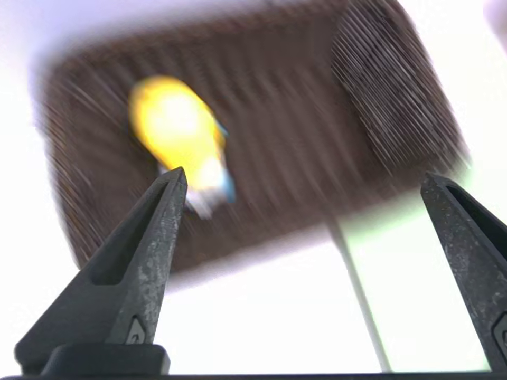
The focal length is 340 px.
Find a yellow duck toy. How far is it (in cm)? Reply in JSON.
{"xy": [180, 132], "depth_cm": 24.5}
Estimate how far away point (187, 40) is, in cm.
28.9
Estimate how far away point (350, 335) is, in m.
0.315
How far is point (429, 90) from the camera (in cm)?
27.3
